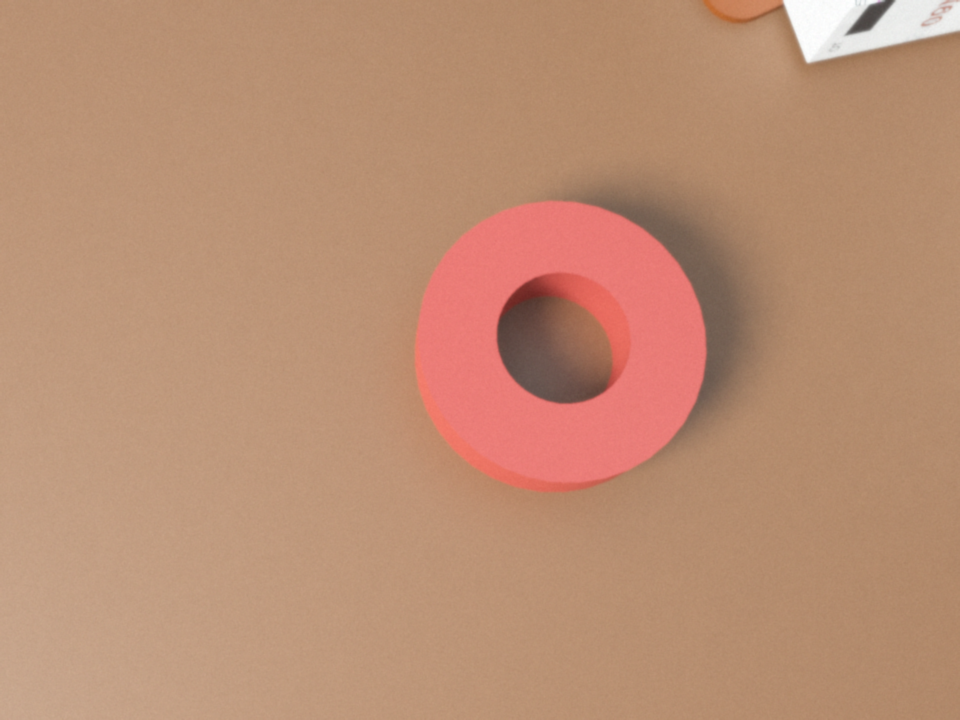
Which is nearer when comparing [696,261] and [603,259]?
[603,259]

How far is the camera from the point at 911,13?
0.889ft

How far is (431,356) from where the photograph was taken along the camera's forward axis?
236 mm

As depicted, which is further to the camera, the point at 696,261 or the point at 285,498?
the point at 696,261

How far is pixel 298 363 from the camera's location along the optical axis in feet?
0.827

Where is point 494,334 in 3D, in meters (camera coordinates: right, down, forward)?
(0.003, -0.006, 0.239)

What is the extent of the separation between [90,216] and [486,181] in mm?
100

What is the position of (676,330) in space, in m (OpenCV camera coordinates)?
(0.047, -0.007, 0.244)

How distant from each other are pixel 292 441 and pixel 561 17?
0.450 ft

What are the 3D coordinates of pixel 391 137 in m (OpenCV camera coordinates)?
(-0.023, -0.058, 0.269)

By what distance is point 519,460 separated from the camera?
233mm

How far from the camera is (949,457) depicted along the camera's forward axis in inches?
10.36

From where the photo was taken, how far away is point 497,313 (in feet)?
0.789

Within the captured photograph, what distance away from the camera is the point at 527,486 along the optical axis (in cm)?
24.6

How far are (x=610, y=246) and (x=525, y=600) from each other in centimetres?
8.7

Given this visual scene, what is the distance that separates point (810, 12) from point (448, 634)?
18.8 centimetres

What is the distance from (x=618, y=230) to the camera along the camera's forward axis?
0.248 m

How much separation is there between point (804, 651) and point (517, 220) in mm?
125

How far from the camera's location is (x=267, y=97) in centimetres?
26.8
